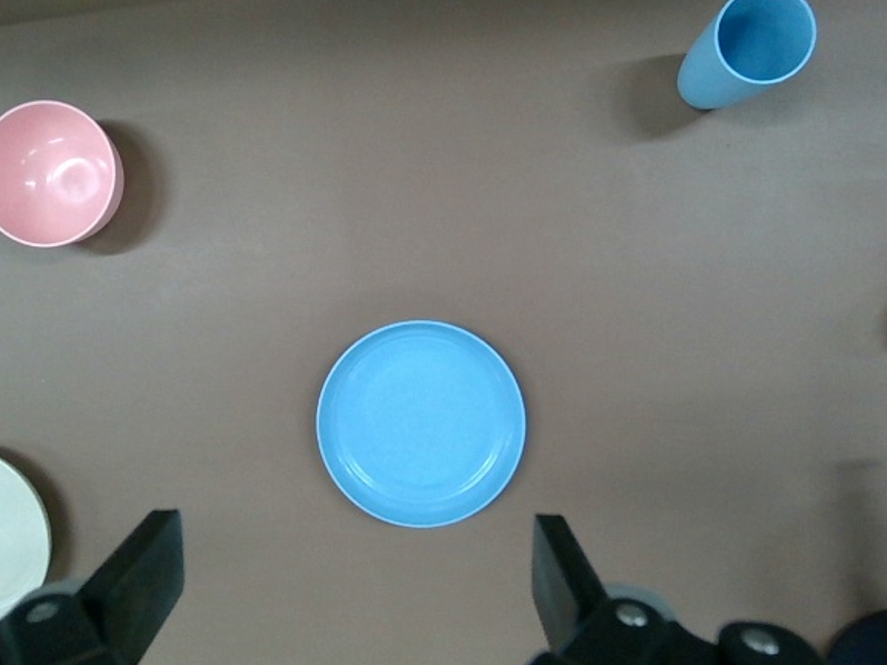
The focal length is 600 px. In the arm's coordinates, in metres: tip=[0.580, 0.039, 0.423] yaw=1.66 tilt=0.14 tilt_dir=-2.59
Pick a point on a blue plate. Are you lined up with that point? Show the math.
Blue plate: at (421, 410)
Going straight down, the gripper lands at: (414, 375)
Error right in the picture ≈ 0.006 m
Error up in the picture ≈ -0.034 m
Picture right, in the arm's axes = (cos(yaw), sin(yaw)) = (cos(1.66), sin(1.66)) = (-0.089, 0.996)
Picture up, in the arm's axes = (-sin(yaw), cos(yaw)) = (-0.996, -0.089)
Move = error right × picture right + error up × picture up = 0.006 × (-0.089, 0.996) + (-0.034) × (-0.996, -0.089) = (0.033, 0.009) m
Target = tip + move = (0.580, 0.039) + (0.033, 0.009) = (0.613, 0.048) m
Distance to move = √(0.033² + 0.009²) = 0.034 m
Lined up (within 0.02 m)? 0.034 ≥ 0.02, so no
